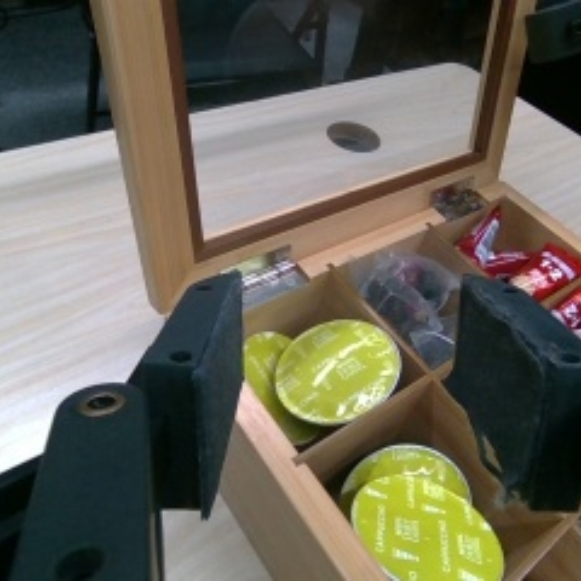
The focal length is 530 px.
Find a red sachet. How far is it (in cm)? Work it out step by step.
Pixel: (555, 267)
Edge pixels: (533, 257), (561, 287)
Size in pixels = sqrt((561 - 533)^2 + (287 - 257)^2) = 41 px
Physical size ≈ 2.1 cm
Distance = focal length * physical size / size in pixels = 530 * 2.1 / 41 = 27.1 cm
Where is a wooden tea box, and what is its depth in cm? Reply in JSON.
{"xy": [291, 182], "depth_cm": 24.1}
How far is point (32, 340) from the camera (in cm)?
27.9
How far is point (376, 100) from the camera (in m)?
0.252
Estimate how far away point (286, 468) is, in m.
0.178
